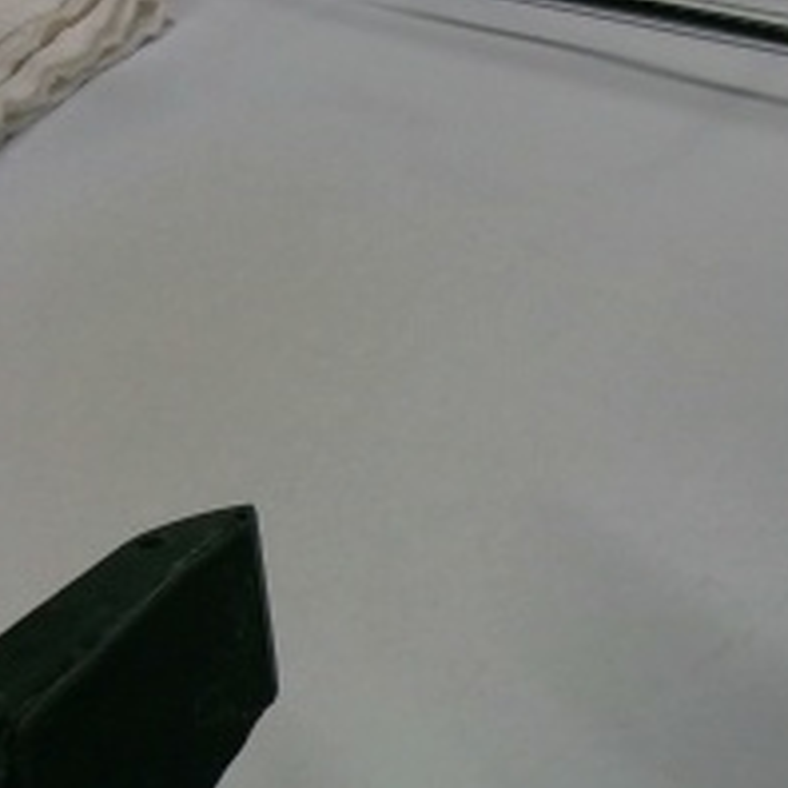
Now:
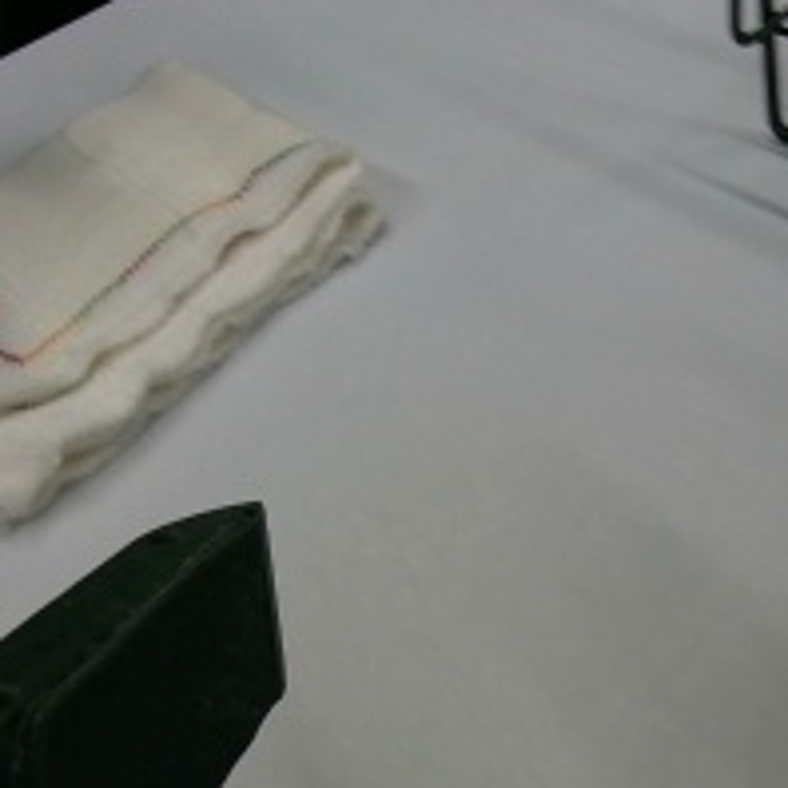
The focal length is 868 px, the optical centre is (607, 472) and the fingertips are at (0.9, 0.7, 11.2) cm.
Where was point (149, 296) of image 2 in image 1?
out of view
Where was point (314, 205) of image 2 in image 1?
[110, 0]
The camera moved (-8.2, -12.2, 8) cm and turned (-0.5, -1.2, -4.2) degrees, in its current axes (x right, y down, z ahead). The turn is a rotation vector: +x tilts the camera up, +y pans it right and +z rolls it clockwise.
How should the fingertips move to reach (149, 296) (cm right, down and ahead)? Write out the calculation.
In image 1: out of view, so can't triangulate
Depth ≈ 25.0 cm
Right of the camera = (x − centre x) × depth ÷ focal length = (149 − 607) × 25.0 ÷ 868 = -13.2 cm
Down from the camera = (y − centre y) × depth ÷ focal length = (296 − 472) × 25.0 ÷ 868 = -5.1 cm
Offset = (right, down, depth) − fingertips = (-13.2, -5.1, 25.0) − (0.9, 0.7, 11.2) = (-14.1, -5.8, 13.8) cm
Between the fingers? no
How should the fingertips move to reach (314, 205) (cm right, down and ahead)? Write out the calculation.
In image 1: (110, 0)
Lens distortion: small
With the camera's turn undone = (110, 0) rotated by (0.5, 1.2, 4.2) degrees = (167, -39)
Shift in y = -39 − 205 = -244 px
Pixels from centre = -39 − 472 = -511 px
Depth = (focal length × move down − pixels from centre × move ahead) ÷ shift = (868 × (-12.2) − (-511) × 8) ÷ (-244) = (-10589.6 − (-4088)) ÷ (-244) = -6501.6 ÷ (-244) = 26.6 cm
Right of the camera = (x − centre x) × depth ÷ focal length = (314 − 607) × 26.6 ÷ 868 = -9.0 cm
Down from the camera = (y − centre y) × depth ÷ focal length = (205 − 472) × 26.6 ÷ 868 = -8.2 cm
Offset = (right, down, depth) − fingertips = (-9.0, -8.2, 26.6) − (0.9, 0.7, 11.2) = (-9.9, -8.9, 15.4) cm
Between the fingers? no
